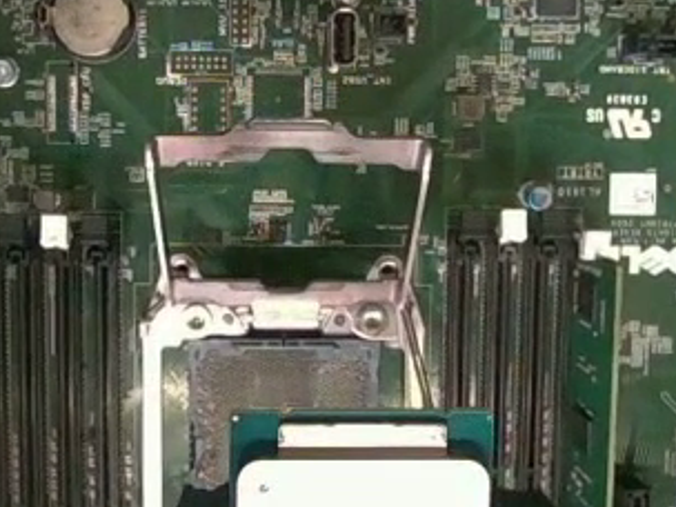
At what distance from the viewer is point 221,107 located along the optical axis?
0.766ft

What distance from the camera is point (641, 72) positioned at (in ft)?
0.79

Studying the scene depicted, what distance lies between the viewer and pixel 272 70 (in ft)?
0.76

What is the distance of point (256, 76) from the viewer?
233 mm

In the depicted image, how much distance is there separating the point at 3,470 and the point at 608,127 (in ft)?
0.62

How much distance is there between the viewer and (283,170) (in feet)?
0.78

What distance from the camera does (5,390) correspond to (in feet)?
0.78

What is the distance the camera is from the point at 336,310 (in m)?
0.24

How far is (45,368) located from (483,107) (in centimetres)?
13.8

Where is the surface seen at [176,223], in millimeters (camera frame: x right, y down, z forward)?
(-44, -8, 237)

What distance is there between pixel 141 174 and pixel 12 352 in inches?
2.35

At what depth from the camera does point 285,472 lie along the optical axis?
144 millimetres

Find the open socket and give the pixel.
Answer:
(272, 399)

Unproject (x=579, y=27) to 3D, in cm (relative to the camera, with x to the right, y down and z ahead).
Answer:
(6.5, -6.1, 23.6)

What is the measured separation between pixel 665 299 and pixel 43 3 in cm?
18.8
